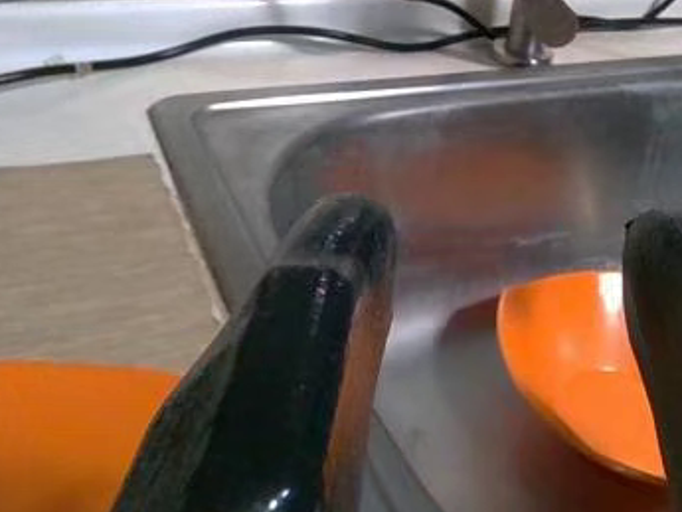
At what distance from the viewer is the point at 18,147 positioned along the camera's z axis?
0.41 m

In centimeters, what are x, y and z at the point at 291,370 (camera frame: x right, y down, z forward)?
(-0.4, 0.9, 6.7)

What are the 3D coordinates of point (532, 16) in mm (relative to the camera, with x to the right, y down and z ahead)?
(124, -155, 498)

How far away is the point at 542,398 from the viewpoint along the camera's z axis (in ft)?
1.57

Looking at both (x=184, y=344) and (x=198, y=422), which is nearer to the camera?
(x=198, y=422)

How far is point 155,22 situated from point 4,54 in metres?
0.09

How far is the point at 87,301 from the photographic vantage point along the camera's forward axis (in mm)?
314

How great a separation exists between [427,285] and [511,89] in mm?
146

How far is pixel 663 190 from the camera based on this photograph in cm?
59.3

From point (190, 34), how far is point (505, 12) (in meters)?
0.23

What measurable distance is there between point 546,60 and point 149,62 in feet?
0.87

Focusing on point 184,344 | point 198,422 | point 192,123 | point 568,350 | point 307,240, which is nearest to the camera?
point 198,422

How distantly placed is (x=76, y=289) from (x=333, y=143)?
7.08 inches

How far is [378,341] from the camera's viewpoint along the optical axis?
9.1 centimetres

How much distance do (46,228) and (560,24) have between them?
32.9cm

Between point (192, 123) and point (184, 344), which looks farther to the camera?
point (192, 123)

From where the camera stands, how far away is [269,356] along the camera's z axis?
69 mm

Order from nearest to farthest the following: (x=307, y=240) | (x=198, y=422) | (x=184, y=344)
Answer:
(x=198, y=422)
(x=307, y=240)
(x=184, y=344)

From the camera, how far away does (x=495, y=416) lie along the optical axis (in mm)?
511

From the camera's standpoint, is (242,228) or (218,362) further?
(242,228)

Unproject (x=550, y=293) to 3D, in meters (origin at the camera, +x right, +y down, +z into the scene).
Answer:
(0.143, 0.026, 0.538)

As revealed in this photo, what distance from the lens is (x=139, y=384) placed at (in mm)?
257

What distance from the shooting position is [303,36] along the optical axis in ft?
1.76
